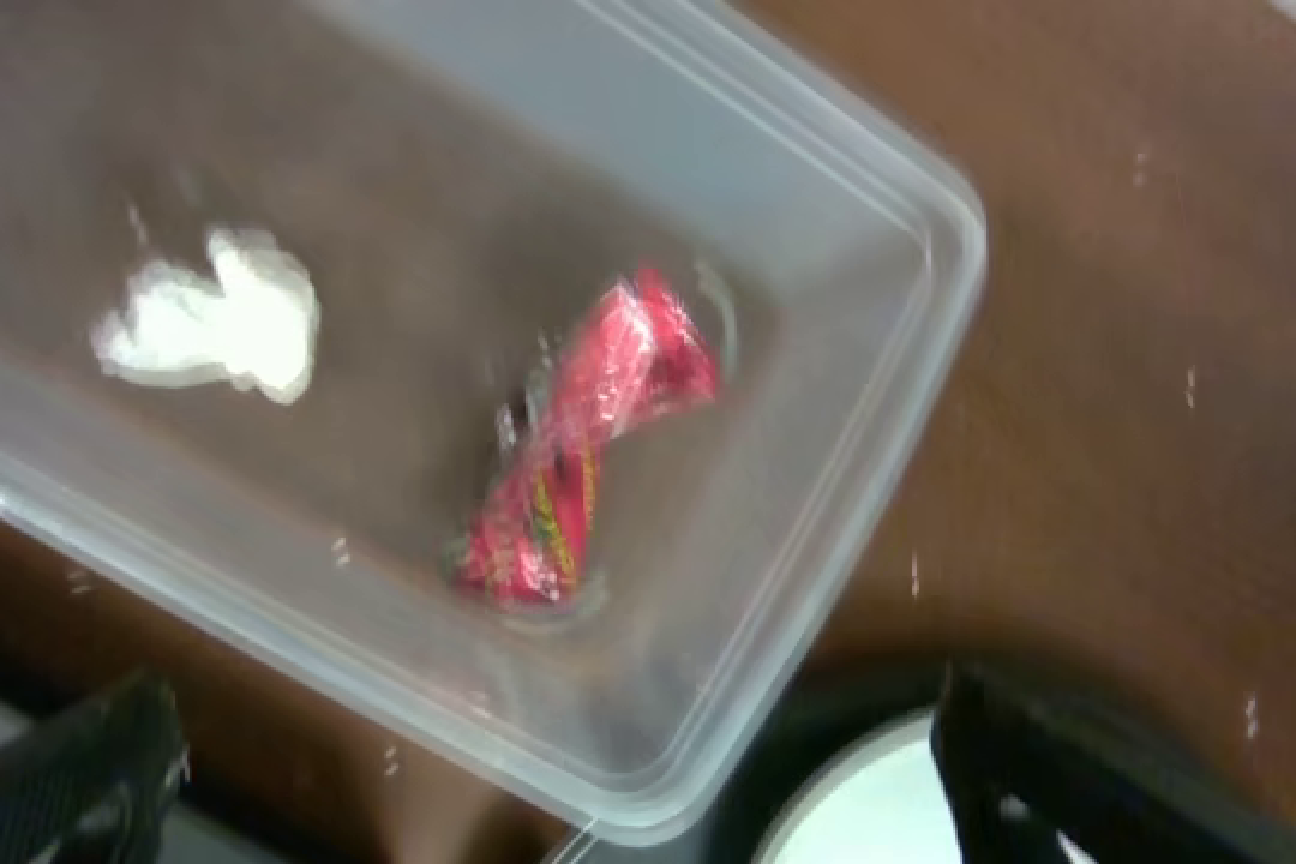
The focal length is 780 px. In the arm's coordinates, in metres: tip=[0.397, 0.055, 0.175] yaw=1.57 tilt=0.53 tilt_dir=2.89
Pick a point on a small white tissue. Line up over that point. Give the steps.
Small white tissue: at (222, 327)
Going straight down, the gripper lands at: (487, 558)
Offset right in the picture: about -0.081 m
Offset up in the picture: about 0.071 m
Picture right, in the arm's axes = (cos(yaw), sin(yaw)) = (cos(1.57), sin(1.57)) = (0.001, 1.000)
Picture up, in the arm's axes = (-sin(yaw), cos(yaw)) = (-1.000, 0.001)
Move = offset right * picture right + offset up * picture up = -0.081 * (0.001, 1.000) + 0.071 * (-1.000, 0.001) = (-0.071, -0.081) m
Goal = tip + move = (0.397, 0.055) + (-0.071, -0.081) = (0.326, -0.026) m
Length of the move = sqrt((-0.071)^2 + (-0.081)^2) = 0.108 m
Lined up before the move (within 0.02 m)? 0.108 >= 0.02, so no
